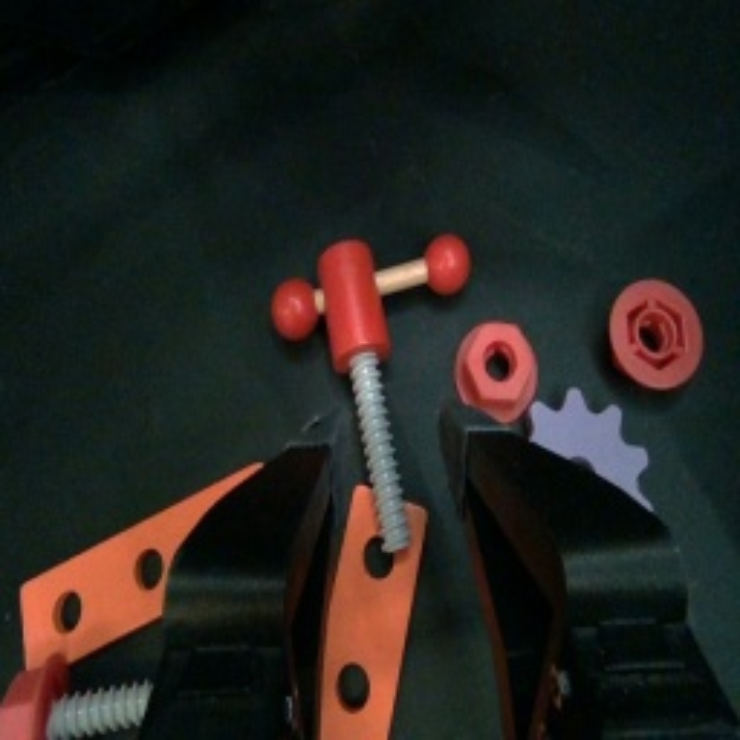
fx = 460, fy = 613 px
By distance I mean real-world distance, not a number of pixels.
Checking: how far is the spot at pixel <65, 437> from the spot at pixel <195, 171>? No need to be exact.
12 centimeters
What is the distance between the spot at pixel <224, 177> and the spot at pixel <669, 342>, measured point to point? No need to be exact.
22 centimeters
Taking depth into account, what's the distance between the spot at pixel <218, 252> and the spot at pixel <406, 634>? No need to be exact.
16 centimeters
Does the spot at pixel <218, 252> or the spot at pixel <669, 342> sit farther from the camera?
The spot at pixel <218, 252>
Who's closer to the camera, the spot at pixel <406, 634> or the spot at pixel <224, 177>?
The spot at pixel <406, 634>
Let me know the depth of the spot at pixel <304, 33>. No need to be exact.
26 centimeters
